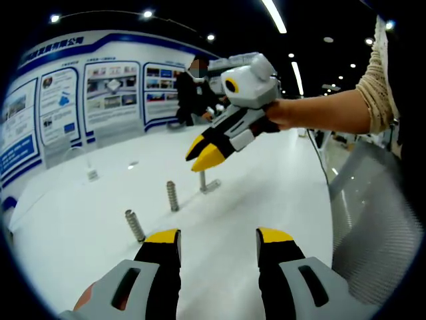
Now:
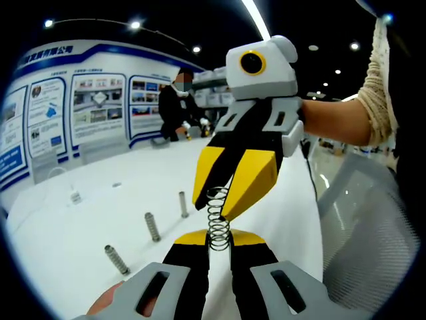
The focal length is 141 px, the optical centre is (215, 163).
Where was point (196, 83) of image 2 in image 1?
[211, 70]
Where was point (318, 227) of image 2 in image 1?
[328, 207]
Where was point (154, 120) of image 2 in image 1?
[169, 106]
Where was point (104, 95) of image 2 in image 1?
[118, 81]
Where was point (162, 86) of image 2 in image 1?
[177, 73]
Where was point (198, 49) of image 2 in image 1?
[212, 37]
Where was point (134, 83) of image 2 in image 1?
[149, 69]
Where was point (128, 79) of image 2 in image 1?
[142, 66]
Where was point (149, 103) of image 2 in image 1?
[164, 89]
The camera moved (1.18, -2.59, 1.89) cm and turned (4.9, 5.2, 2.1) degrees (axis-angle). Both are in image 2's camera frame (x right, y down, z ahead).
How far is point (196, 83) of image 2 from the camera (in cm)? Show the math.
In image 1: (211, 70)
Lens distortion: too large to triangulate
Depth by eye ≈ 267.2 cm
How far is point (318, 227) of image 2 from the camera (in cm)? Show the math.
In image 1: (328, 207)
Lens distortion: too large to triangulate
Depth by eye ≈ 20.8 cm
